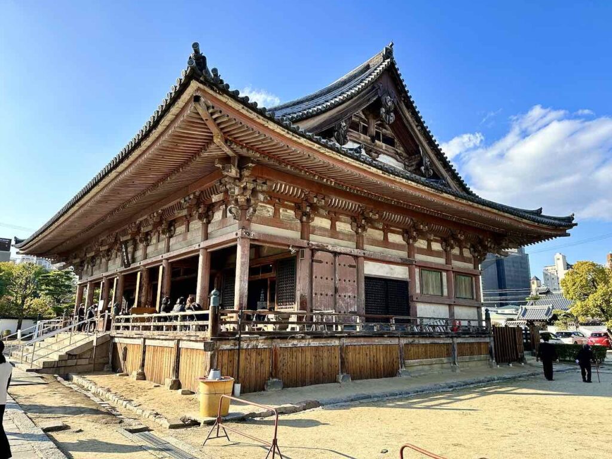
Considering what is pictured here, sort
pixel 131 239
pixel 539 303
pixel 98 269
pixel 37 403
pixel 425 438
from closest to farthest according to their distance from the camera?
pixel 425 438
pixel 37 403
pixel 131 239
pixel 98 269
pixel 539 303

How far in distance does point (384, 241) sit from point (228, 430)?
10.0 m

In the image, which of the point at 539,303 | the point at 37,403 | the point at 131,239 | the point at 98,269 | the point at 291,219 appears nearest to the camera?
the point at 37,403

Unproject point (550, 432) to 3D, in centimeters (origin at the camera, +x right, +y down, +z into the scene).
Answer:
(445, 370, 733)

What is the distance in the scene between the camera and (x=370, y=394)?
10281 millimetres

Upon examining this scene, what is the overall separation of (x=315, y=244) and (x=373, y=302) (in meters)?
3.54

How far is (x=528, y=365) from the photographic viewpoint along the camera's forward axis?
18.2 metres

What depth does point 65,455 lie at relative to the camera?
557 cm

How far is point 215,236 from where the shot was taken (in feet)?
42.1

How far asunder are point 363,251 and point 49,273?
146 feet

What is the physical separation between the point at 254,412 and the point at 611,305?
35.7 m

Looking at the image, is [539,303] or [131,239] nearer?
[131,239]

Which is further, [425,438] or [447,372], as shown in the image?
[447,372]

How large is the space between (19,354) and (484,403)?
18946 mm

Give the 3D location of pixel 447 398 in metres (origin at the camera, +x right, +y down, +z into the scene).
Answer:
(3.73, 4.45, 10.60)

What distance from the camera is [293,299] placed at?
1304cm

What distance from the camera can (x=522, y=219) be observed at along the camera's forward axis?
16.6 metres

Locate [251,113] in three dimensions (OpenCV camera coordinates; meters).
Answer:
(-1.17, -2.51, 8.73)

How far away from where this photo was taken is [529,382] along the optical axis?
14188mm

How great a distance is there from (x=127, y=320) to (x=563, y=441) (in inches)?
625

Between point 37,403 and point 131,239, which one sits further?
point 131,239

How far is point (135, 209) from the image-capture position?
16.3 m

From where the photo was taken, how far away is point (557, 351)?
22969 millimetres
